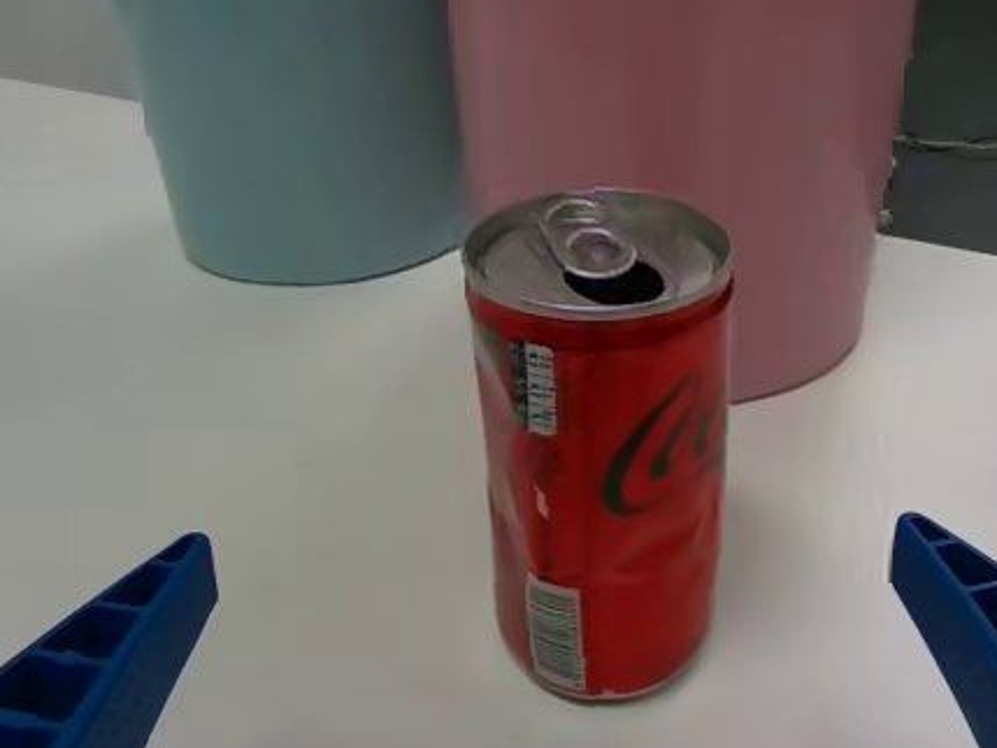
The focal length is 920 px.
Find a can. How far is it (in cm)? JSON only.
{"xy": [603, 356], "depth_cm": 15.7}
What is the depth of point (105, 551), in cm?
25.2
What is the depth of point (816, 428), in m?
0.289
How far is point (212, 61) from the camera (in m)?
0.342
